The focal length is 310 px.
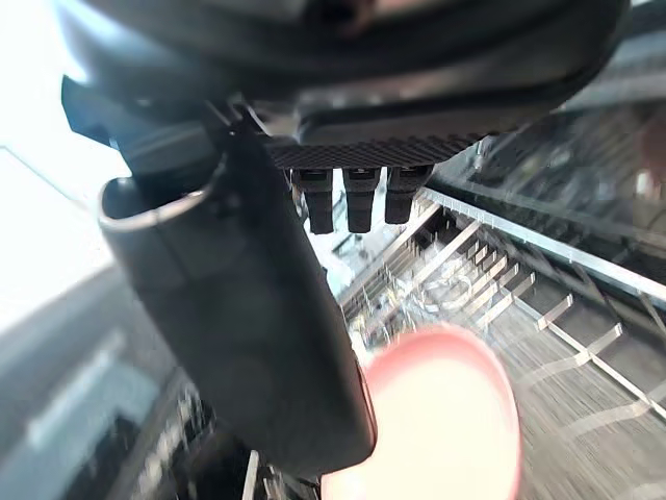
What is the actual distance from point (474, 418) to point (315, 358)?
0.813ft

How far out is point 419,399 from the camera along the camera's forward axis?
1.000ft

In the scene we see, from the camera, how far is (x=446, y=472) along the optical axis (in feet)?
0.873

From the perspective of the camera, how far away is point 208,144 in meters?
0.050

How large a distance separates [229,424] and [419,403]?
0.921ft

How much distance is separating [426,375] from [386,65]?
295mm

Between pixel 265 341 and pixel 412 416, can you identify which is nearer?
pixel 265 341

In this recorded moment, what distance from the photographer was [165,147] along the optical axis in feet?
0.163

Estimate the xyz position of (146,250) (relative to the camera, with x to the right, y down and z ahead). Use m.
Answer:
(-0.029, -0.001, 0.049)

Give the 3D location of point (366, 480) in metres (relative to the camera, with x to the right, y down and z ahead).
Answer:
(0.029, 0.215, 0.298)

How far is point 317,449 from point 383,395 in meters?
0.267

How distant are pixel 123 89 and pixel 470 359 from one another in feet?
0.893

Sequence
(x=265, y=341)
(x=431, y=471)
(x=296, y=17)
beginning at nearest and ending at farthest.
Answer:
1. (x=296, y=17)
2. (x=265, y=341)
3. (x=431, y=471)

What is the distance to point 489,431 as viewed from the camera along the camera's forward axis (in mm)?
245

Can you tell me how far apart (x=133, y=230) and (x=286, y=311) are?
28mm

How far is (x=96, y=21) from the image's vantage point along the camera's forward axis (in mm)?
40

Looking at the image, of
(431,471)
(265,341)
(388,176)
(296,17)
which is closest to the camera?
(296,17)

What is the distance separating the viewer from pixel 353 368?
0.076 meters

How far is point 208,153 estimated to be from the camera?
5.0 cm

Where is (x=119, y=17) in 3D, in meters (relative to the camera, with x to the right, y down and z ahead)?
(-0.027, -0.030, 0.039)

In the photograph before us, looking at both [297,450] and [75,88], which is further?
[297,450]

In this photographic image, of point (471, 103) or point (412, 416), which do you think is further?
point (412, 416)

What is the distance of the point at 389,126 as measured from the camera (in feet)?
0.179
